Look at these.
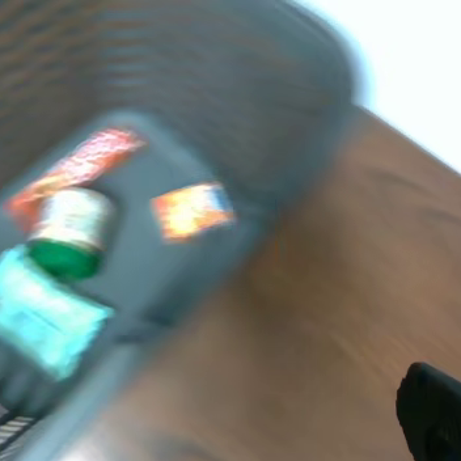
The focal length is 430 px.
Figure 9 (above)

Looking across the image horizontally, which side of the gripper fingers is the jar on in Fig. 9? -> Left.
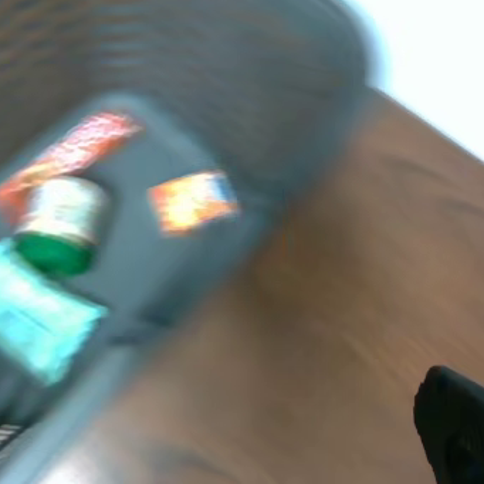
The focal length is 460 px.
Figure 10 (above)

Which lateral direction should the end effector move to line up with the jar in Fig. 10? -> Left.
